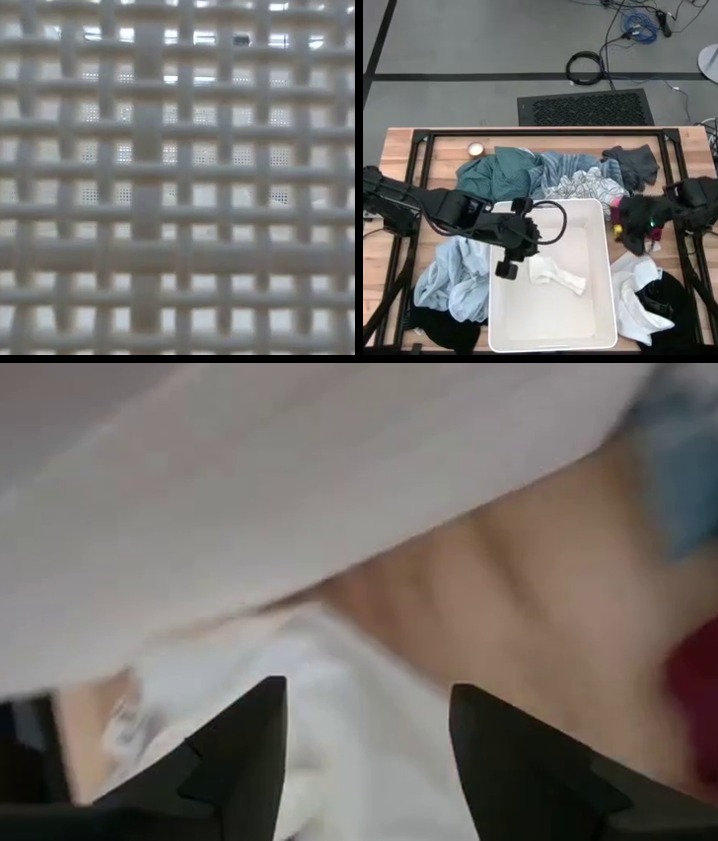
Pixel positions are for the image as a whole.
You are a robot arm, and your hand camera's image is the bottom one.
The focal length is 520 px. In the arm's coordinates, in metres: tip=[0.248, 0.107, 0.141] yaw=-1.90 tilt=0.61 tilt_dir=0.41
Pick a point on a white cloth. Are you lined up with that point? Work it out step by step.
White cloth: pixel (354, 777)
Spot straight below the gripper: (478, 676)
Error right in the picture: about -0.048 m
Error up in the picture: about -0.044 m
Picture right, in the arm's axes = (cos(yaw), sin(yaw)) = (cos(-1.90), sin(-1.90)) = (-0.323, -0.946)
Picture up, in the arm's axes = (-sin(yaw), cos(yaw)) = (0.946, -0.323)
Move = error right * picture right + error up * picture up = -0.048 * (-0.323, -0.946) + (-0.044) * (0.946, -0.323) = (-0.026, 0.060) m
Target = tip + move = (0.248, 0.107) + (-0.026, 0.060) = (0.222, 0.167) m
Distance to move = sqrt((-0.026)^2 + 0.060^2) = 0.065 m
Lined up (within 0.02 m)? 0.065 >= 0.02, so no
